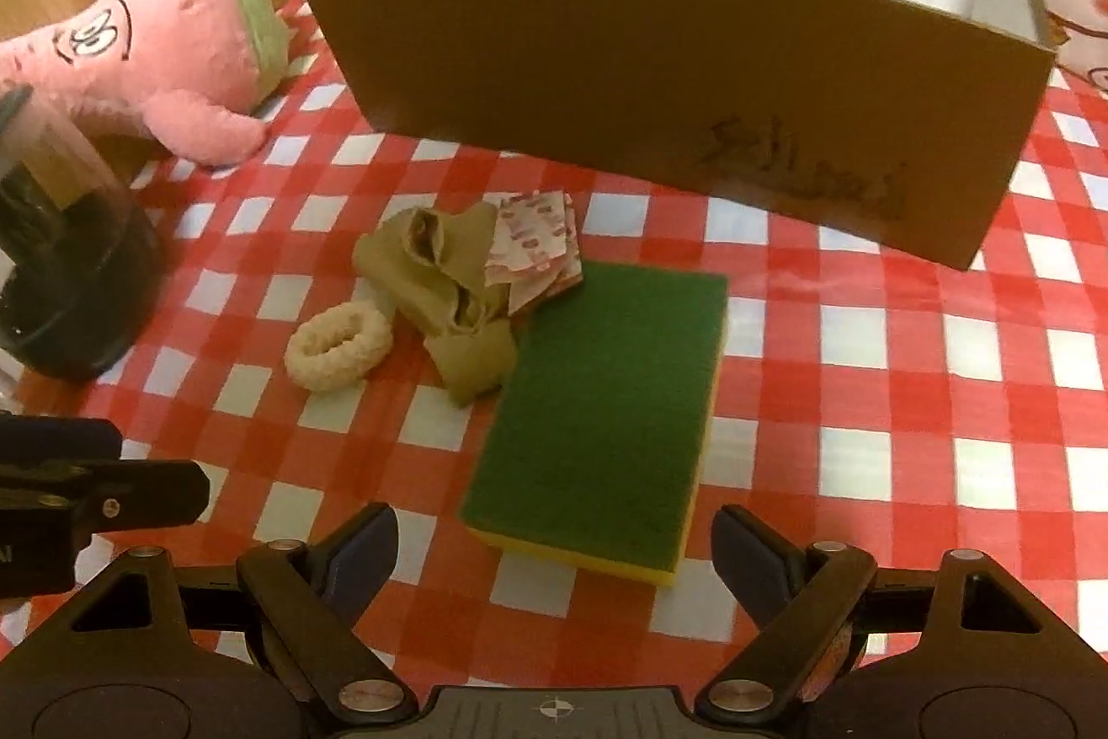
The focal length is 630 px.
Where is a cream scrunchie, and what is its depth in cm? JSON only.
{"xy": [336, 347], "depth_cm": 25.9}
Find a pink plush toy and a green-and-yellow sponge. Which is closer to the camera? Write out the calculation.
Pink plush toy: at (151, 34), depth ~ 29.5 cm
Green-and-yellow sponge: at (607, 412), depth ~ 20.2 cm
Comparison: 20.2 < 29.5
Closer to the camera: green-and-yellow sponge
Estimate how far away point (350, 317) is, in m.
0.273
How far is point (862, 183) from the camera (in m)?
0.225
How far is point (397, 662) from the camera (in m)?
0.199
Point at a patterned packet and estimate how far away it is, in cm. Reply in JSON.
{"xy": [536, 249], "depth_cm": 22.4}
